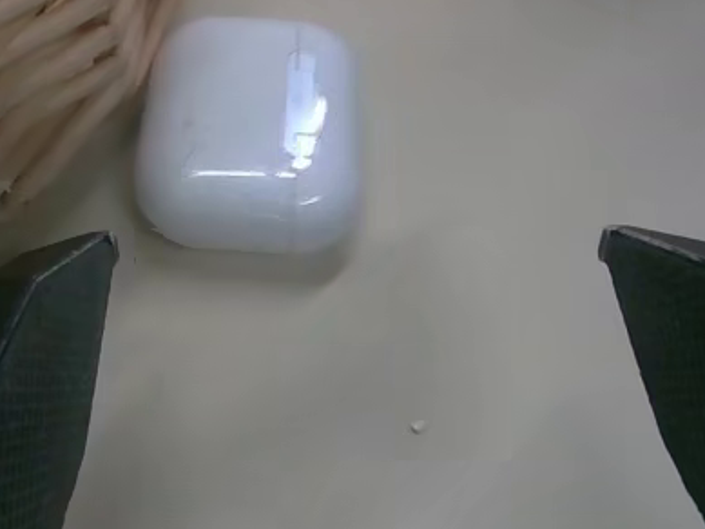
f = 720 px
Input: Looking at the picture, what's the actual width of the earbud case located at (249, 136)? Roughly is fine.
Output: roughly 46 millimetres
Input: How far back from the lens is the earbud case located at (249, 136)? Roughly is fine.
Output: roughly 146 millimetres
